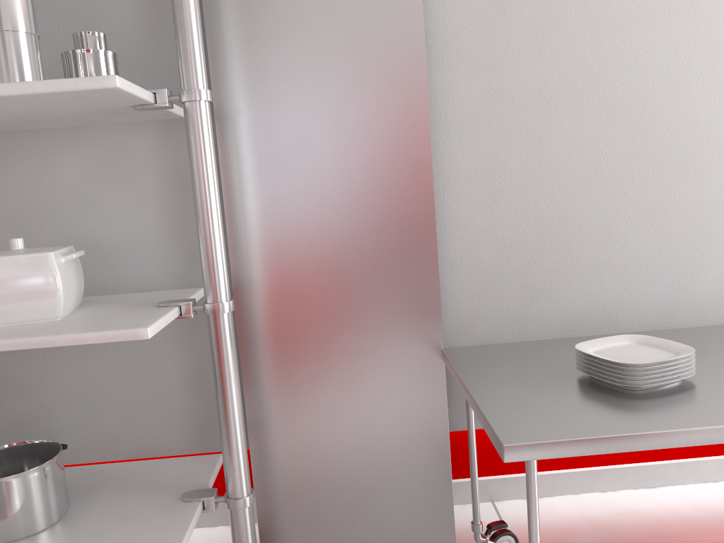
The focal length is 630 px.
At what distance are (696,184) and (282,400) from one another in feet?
4.58

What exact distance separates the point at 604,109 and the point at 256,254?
1.10 metres

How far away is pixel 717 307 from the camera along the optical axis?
6.35ft

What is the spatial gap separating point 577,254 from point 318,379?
2.84 ft

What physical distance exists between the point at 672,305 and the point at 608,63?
76 centimetres

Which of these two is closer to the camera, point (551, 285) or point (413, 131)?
point (413, 131)

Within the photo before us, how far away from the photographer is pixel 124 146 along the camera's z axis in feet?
5.95

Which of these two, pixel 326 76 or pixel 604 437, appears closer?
pixel 604 437

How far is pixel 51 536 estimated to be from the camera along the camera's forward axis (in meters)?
1.49

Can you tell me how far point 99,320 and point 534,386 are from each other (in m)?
1.02

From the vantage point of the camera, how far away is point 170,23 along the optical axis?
1.77 m

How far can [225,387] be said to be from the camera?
1562mm

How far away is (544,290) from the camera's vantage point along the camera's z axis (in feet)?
6.27

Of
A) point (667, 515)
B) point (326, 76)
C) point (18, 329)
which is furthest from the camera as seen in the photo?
point (667, 515)

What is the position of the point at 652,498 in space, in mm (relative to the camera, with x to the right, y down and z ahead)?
(1036, 809, 2232)

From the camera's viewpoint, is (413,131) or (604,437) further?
(413,131)

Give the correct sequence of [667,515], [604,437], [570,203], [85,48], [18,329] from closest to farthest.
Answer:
[604,437]
[18,329]
[85,48]
[570,203]
[667,515]

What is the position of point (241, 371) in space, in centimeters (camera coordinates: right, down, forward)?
(-35, 29, 184)

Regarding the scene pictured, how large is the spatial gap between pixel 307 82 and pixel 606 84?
875 mm

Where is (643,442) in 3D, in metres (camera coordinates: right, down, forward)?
(0.53, 0.32, 1.17)

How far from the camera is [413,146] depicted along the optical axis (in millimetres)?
1771

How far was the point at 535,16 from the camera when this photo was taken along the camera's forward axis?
1804mm

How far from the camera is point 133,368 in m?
1.90
